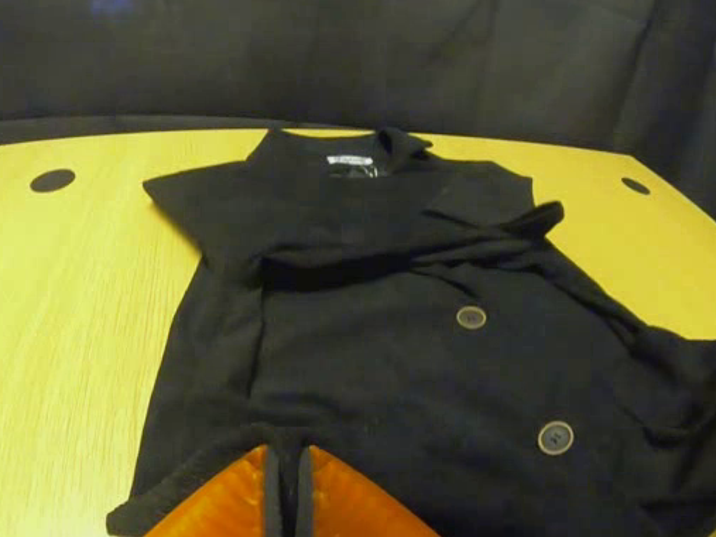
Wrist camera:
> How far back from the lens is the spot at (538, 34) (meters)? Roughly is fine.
About 0.61 m.
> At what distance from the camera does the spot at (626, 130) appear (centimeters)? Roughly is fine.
It's roughly 70 cm from the lens.
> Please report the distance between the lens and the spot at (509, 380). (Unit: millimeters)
Roughly 248 mm.
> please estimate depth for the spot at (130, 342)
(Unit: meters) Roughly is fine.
The spot at (130, 342) sits about 0.24 m away.
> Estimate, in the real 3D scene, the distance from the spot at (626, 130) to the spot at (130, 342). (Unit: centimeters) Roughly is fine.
Just about 87 cm.
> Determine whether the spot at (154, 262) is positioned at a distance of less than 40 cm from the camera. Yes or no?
yes
